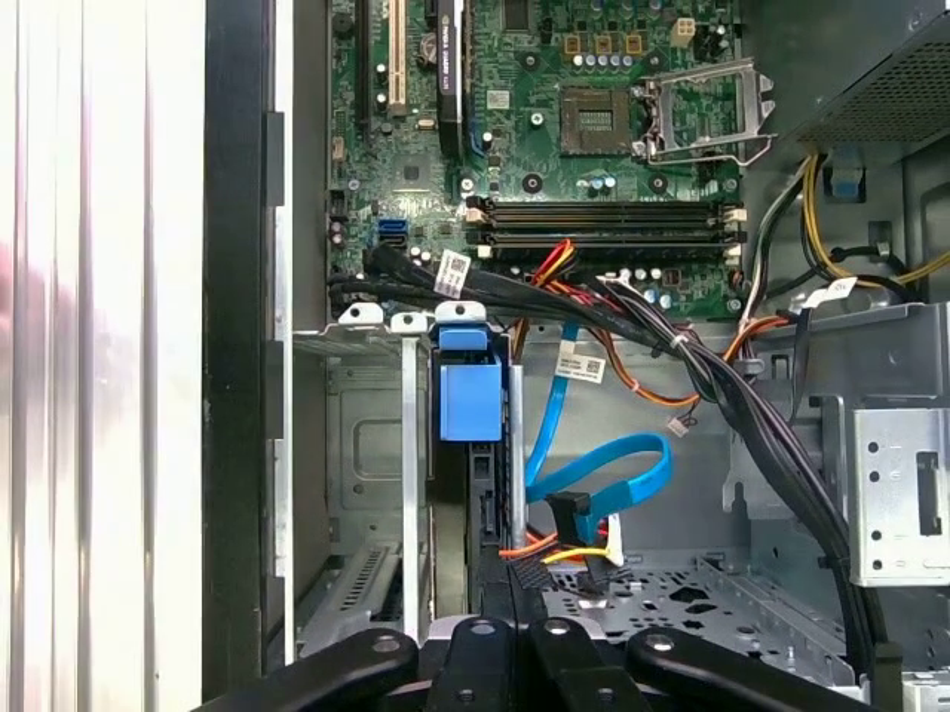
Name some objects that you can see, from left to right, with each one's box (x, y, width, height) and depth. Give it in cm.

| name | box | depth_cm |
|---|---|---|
| metal drive bracket | [297, 541, 104, 116] | 27.0 |
| green motherboard | [330, 0, 411, 317] | 35.1 |
| black cable bundle | [331, 246, 555, 427] | 24.3 |
| metal drive bracket | [401, 335, 28, 306] | 20.4 |
| metal drive bracket | [435, 301, 52, 24] | 20.3 |
| metal drive bracket | [643, 58, 132, 108] | 34.8 |
| metal drive bracket | [698, 559, 157, 126] | 23.5 |
| metal drive bracket | [849, 408, 101, 179] | 20.0 |

